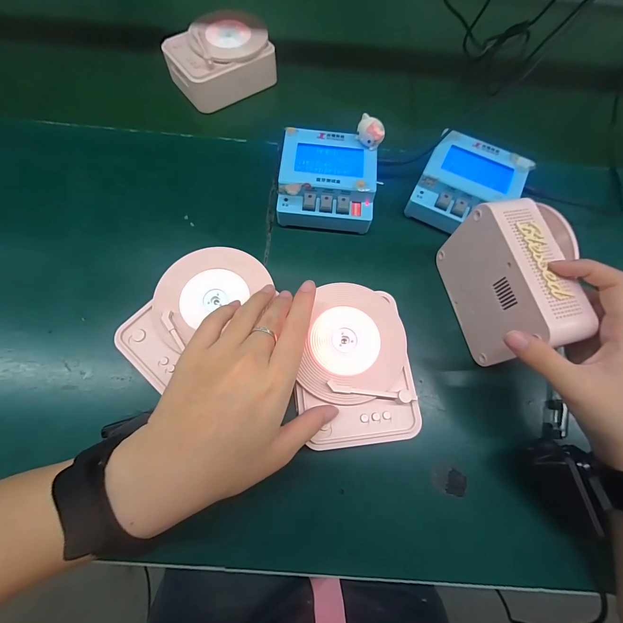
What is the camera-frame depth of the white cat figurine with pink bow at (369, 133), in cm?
31.9
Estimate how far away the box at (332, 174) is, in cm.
34.1
